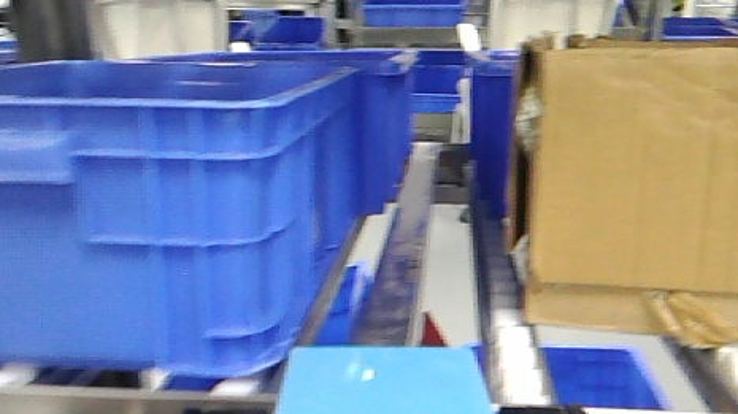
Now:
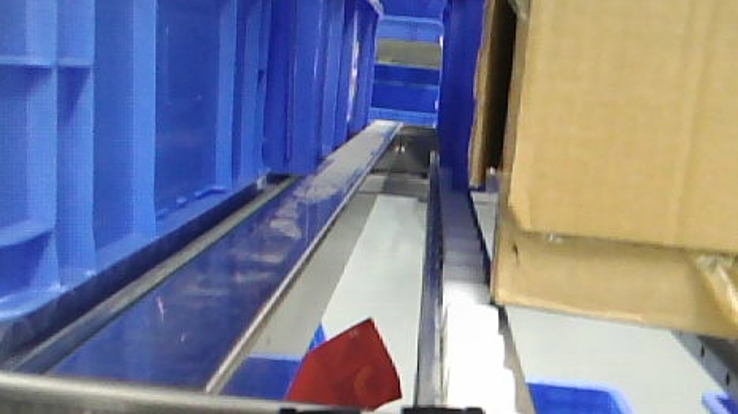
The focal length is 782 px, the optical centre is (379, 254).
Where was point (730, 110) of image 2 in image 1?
[657, 209]
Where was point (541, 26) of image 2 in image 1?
[543, 167]
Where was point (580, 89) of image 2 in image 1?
[569, 201]
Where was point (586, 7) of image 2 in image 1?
[569, 155]
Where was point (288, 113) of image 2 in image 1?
[362, 170]
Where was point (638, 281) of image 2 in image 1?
[613, 307]
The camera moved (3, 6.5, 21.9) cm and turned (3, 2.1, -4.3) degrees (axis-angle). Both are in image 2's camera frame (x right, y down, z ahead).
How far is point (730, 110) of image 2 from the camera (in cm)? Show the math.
In image 1: (657, 209)
Lens distortion: small
Corrected for the turn = (657, 209) rotated by (-3, -2.1, 4.3) degrees = (626, 270)
Disparity in y = 270 − 110 = 160 px
Pixels from centre = 270 − 254 = 16 px
Depth = (focal length × move down − pixels from centre × move ahead) ÷ disparity = (782 × 6.5 − 16 × 21.9) ÷ 160 = (5083 − 350.4) ÷ 160 = 4732.6 ÷ 160 = 29.6 cm
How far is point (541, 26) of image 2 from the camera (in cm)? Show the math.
In image 1: (543, 167)
Lens distortion: small
Corrected for the turn = (543, 167) rotated by (-3, -2.1, 4.3) degrees = (517, 220)
Disparity in y = 220 − 26 = 194 px
Pixels from centre = 220 − 254 = -34 px
Depth = (focal length × move down − pixels from centre × move ahead) ÷ disparity = (782 × 6.5 − (-34) × 21.9) ÷ 194 = (5083 − (-744.6)) ÷ 194 = 5827.6 ÷ 194 = 30.0 cm
